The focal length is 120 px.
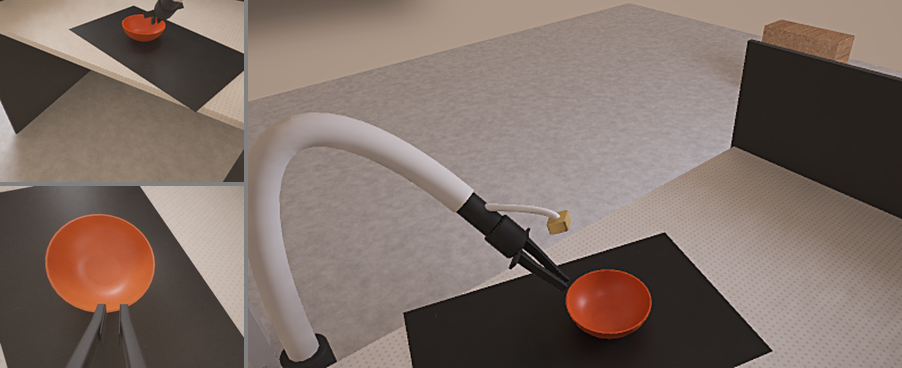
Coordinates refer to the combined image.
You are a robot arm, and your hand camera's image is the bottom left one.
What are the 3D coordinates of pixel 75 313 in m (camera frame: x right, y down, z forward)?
(-0.085, 0.068, 0.222)

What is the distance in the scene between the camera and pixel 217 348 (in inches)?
9.74

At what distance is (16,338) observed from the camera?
0.196 metres

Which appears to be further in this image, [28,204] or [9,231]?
[28,204]

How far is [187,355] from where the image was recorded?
234 millimetres

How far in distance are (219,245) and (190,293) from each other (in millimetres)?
185

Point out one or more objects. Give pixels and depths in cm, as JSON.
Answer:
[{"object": "bowl", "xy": [99, 262], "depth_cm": 25.5}]

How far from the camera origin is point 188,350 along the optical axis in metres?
0.236

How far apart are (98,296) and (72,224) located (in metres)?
0.138

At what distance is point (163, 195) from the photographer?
0.357m

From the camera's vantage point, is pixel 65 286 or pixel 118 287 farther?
pixel 118 287

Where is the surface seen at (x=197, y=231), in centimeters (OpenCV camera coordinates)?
(21.3, -12.7, 33.7)

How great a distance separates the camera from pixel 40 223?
0.263 meters

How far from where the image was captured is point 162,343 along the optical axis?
0.232 meters

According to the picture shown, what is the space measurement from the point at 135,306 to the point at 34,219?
0.289 metres

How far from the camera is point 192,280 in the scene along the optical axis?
28.5 centimetres

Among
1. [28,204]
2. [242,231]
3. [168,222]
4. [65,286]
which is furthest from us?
[242,231]

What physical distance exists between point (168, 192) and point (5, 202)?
0.420m
